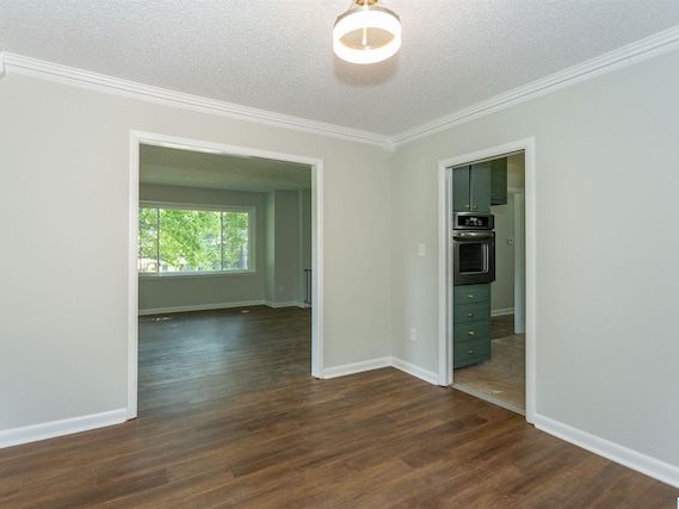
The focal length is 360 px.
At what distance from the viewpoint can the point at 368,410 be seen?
293 centimetres

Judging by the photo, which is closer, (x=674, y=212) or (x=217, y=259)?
(x=674, y=212)

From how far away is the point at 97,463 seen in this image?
2133 millimetres

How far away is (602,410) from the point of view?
2.39 m

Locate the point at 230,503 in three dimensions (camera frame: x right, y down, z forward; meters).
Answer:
(-0.56, 1.28, 1.83)

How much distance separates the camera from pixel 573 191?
8.29ft

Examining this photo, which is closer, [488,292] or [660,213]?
[660,213]

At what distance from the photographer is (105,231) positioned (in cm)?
258

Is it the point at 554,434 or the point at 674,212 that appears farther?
the point at 554,434

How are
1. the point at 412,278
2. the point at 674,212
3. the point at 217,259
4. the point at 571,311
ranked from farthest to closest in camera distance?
the point at 217,259
the point at 412,278
the point at 571,311
the point at 674,212

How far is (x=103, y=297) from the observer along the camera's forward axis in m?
2.58

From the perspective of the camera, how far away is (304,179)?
6616mm

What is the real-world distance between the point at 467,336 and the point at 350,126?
98.1 inches

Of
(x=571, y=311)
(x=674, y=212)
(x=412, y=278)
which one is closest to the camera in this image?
(x=674, y=212)

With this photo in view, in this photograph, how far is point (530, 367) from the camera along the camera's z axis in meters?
2.76

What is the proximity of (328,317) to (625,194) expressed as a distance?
252 cm

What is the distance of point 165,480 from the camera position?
1992 mm

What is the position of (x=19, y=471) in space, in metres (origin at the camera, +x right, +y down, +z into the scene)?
(-1.86, 1.26, 2.02)

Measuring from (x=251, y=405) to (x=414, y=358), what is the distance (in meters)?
1.73

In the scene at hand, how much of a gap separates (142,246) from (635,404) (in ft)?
24.4

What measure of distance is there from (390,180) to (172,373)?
3.12 metres

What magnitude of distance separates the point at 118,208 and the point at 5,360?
1219 mm

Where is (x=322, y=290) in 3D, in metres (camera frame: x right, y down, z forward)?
(-0.17, 0.36, 3.62)
